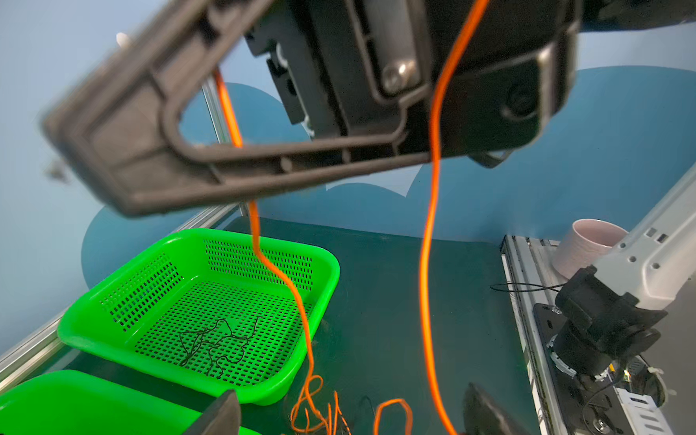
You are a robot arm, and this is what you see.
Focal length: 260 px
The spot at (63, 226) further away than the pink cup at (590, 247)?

no

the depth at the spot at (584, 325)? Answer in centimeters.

approximately 31.4 cm

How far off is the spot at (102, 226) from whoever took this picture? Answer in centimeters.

approximately 46.7 cm

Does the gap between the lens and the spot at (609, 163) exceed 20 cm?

yes

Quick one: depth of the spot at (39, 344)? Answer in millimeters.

approximately 359 mm

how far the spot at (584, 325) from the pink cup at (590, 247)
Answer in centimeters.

approximately 24.3 cm

